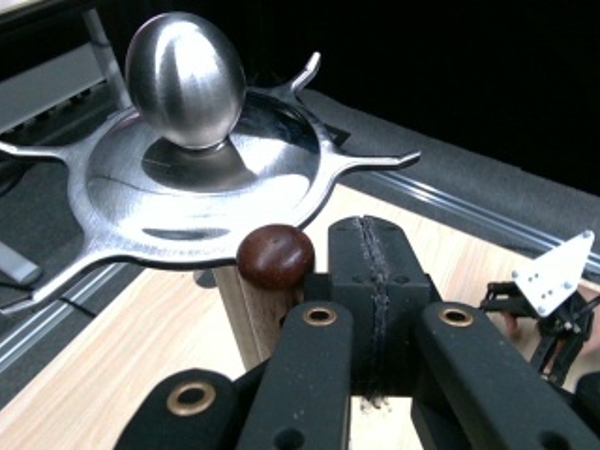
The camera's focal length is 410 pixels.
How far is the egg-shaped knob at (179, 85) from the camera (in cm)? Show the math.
Physical span ≈ 3.0 cm
Edges: (146, 119), (225, 40)
Apparent span = √((225 - 146)² + (119 - 40)²) = 112 px
Depth = focal length × physical span / apparent span = 410 × 3.0 / 112 = 11.0 cm
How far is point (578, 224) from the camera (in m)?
1.508
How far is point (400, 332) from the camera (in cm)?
8.1
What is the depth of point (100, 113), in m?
1.925
